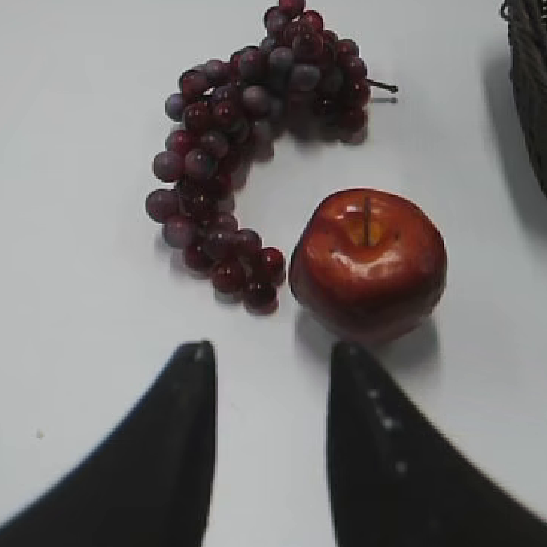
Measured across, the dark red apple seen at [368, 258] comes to 7 centimeters.
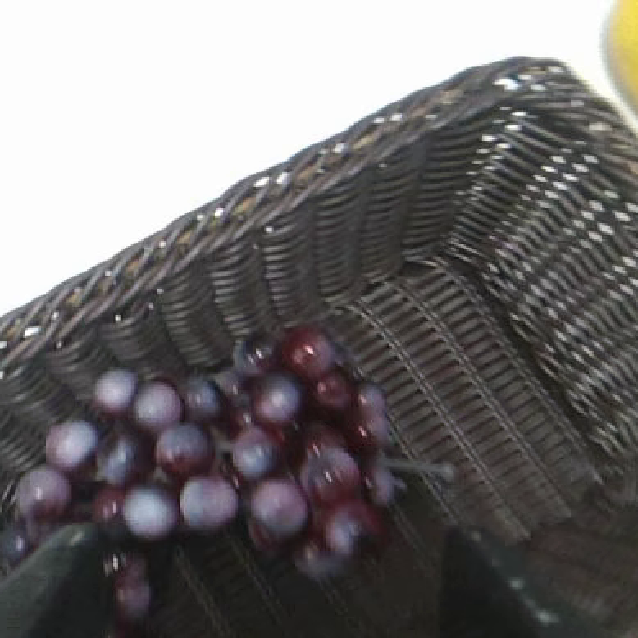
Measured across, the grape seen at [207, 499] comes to 2 centimeters.
